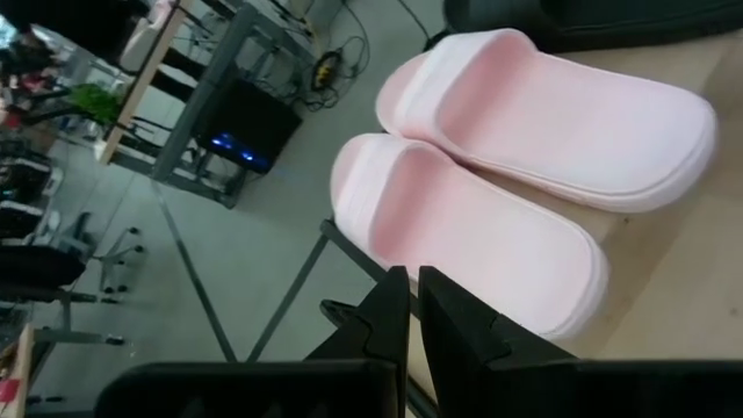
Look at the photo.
> To blur out the pink slide at (599, 134) for privacy, which half of the image can stay sharp, right or left? Return JSON.
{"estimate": "left"}
> A card covers exactly one half of the image, left or right. Which half must it be if the pink slide at (599, 134) is hidden? Return JSON.
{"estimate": "right"}
